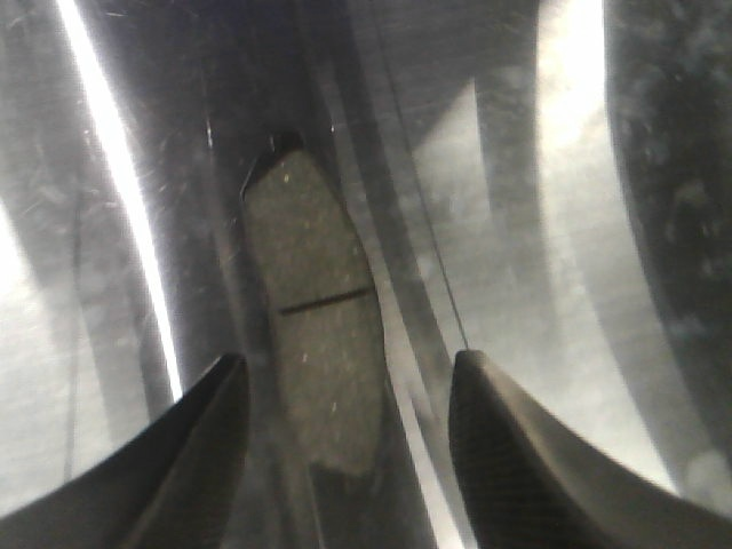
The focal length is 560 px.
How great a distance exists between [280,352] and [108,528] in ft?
0.430

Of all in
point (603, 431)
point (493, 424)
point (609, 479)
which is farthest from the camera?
point (603, 431)

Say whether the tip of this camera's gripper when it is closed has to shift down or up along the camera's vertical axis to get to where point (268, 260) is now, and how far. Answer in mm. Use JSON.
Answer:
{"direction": "up", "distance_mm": 27}

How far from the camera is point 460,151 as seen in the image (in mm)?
211

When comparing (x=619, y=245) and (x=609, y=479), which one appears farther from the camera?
(x=619, y=245)

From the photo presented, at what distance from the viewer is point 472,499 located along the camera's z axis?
107mm

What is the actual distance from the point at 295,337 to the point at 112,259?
69mm

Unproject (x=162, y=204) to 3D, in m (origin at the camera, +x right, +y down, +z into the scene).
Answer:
(-0.066, -0.016, 0.198)

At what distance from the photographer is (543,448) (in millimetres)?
83

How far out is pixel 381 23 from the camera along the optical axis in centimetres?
21.0

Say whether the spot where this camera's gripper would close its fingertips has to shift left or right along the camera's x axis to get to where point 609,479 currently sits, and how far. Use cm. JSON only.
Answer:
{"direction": "right", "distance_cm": 3.4}

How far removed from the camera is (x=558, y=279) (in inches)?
8.42

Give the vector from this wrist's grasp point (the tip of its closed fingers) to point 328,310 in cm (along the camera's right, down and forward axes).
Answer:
(-0.8, -1.0, 7.1)

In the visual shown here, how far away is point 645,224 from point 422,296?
0.301 feet

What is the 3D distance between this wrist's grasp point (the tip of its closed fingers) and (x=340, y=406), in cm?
7.5

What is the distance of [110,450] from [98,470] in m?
0.134

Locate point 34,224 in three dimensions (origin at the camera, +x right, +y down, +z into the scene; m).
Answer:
(-0.107, -0.009, 0.193)

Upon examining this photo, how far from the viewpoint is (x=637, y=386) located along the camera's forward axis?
0.217 m

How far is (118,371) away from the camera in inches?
7.67

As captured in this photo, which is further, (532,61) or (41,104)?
(532,61)

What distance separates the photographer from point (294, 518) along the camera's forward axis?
19.5cm

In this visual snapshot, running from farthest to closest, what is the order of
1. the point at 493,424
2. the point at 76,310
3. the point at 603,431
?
the point at 603,431 > the point at 76,310 > the point at 493,424

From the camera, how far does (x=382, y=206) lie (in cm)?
20.7

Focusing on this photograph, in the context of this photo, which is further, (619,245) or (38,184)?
(619,245)

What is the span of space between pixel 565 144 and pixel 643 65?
0.045 metres

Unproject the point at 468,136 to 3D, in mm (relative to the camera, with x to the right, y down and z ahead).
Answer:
(44, -43, 211)

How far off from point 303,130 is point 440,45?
61 mm
